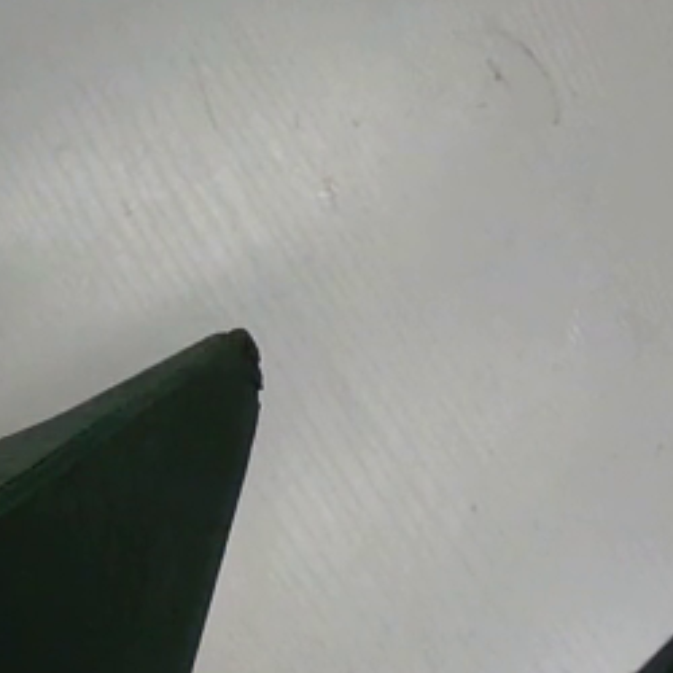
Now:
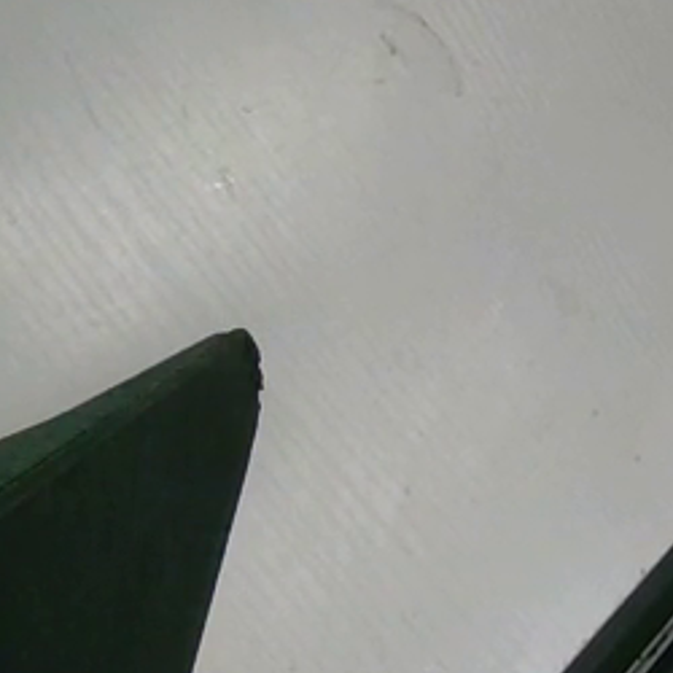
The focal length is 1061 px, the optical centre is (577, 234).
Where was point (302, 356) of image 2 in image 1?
[386, 367]
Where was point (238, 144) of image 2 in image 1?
[344, 155]
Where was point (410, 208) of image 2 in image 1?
[501, 231]
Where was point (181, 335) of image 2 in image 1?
[275, 336]
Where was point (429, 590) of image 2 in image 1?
[486, 609]
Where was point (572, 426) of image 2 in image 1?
[636, 459]
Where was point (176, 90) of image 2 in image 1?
[291, 98]
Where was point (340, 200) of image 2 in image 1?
[435, 218]
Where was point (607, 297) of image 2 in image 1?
out of view
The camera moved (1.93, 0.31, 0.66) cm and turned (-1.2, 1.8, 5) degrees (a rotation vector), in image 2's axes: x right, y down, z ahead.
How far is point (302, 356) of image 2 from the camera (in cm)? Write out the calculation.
In image 1: (386, 367)
Lens distortion: small
Corrected for the turn = (386, 367) rotated by (1.2, -1.8, -5) degrees = (363, 363)
Parallax in x = 363 - 302 = 61 px
Pixels from centre = 363 - 577 = -214 px
Depth = (focal length × move right - pixels from centre × move ahead) / parallax = (1061 × 1.93 - (-214) × 0.66) / 61 = (2047.73 - (-141.24)) / 61 = 2188.97 / 61 = 35.9 cm
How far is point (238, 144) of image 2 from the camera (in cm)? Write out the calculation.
In image 1: (344, 155)
Lens distortion: small
Corrected for the turn = (344, 155) rotated by (1.2, -1.8, -5) degrees = (301, 154)
Parallax in x = 301 - 238 = 63 px
Pixels from centre = 301 - 577 = -276 px
Depth = (focal length × move right - pixels from centre × move ahead) / parallax = (1061 × 1.93 - (-276) × 0.66) / 63 = (2047.73 - (-182.16)) / 63 = 2229.89 / 63 = 35.4 cm
